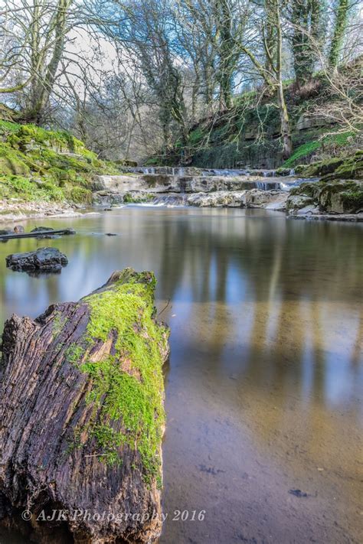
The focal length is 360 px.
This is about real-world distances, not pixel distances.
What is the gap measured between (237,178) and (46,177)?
8529 millimetres

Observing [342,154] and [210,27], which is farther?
[210,27]

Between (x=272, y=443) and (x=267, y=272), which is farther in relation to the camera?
(x=267, y=272)

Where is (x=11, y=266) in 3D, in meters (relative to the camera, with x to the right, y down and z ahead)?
(-1.82, -0.06, 3.90)

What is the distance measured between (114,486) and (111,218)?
30.8 ft

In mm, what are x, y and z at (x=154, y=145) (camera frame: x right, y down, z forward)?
(-2154, -10013, 28719)

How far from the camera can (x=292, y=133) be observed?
2158 cm

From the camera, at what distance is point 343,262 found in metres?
4.44

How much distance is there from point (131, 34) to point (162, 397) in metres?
3.68

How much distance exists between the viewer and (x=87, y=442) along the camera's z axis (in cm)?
93

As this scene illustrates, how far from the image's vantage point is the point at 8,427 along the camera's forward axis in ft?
3.28

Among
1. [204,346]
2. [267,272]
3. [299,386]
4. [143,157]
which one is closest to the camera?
[299,386]

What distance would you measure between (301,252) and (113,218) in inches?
236

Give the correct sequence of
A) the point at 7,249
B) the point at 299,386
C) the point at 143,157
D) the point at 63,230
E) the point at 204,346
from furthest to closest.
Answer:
1. the point at 143,157
2. the point at 63,230
3. the point at 7,249
4. the point at 204,346
5. the point at 299,386

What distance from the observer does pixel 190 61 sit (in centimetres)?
2481

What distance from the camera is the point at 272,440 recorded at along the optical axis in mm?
1278

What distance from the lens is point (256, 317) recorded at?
8.32 feet

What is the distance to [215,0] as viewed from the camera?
1761 centimetres

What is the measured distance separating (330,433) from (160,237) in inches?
216

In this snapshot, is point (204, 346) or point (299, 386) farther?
point (204, 346)

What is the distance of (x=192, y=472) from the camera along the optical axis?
113cm

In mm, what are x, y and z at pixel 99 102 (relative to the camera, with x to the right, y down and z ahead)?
(-966, -1995, 4254)

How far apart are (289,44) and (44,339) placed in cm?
2541
